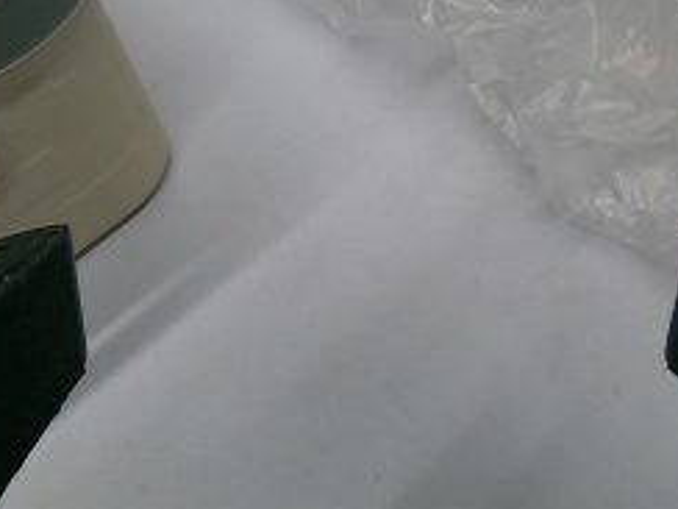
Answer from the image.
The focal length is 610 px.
[request] Tell me how far into the scene point column 501, row 168 sits, measured from the camera. (in cm) Use a full sentence.
[reply] The distance from the camera to point column 501, row 168 comes out to 19.0 cm.
[request] depth of point column 18, row 34
(in cm) Use a full sentence.
[reply] Along the camera's viewing axis, point column 18, row 34 is 13.8 cm out.
[request] what is distance of point column 273, row 262 to the camera
(in cm) Use a full sentence.
[reply] In this image, the depth of point column 273, row 262 is roughly 19.0 cm.
[request] What is the depth value of point column 90, row 265 in cm? Use a full sentence.
[reply] Along the camera's viewing axis, point column 90, row 265 is 20.3 cm out.
[request] Can you tell me which is farther away, point column 137, row 212 or point column 176, row 440? Use a full sentence.
[reply] Seen from the camera, of point column 137, row 212 and point column 176, row 440 the further one is point column 137, row 212.
[request] please estimate depth for point column 465, row 388
(in cm) Use a full sentence.
[reply] Measured from the camera, point column 465, row 388 is 15.8 cm away.
[request] how far away is point column 137, row 212 from point column 273, row 262
(in cm) Use a full sentence.
[reply] The actual distance between point column 273, row 262 and point column 137, row 212 is close to 5.7 cm.
